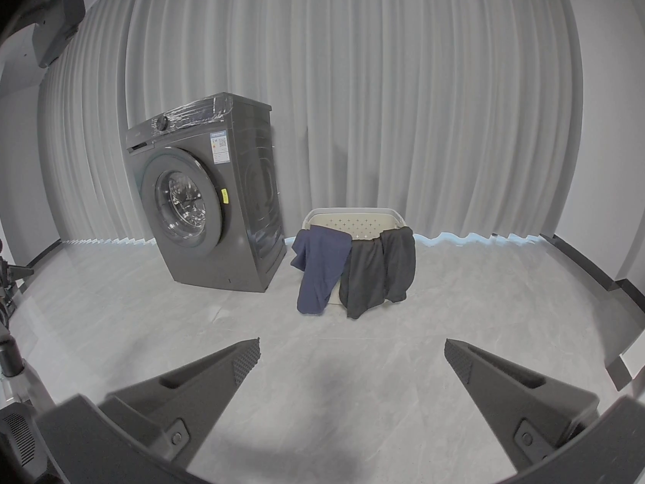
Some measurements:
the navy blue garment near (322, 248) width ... 19 centimetres.
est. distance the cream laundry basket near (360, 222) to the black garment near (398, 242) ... 30 centimetres.
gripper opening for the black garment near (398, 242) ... 11 centimetres.
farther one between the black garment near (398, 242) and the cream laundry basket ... The cream laundry basket.
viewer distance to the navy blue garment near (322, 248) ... 66 centimetres.
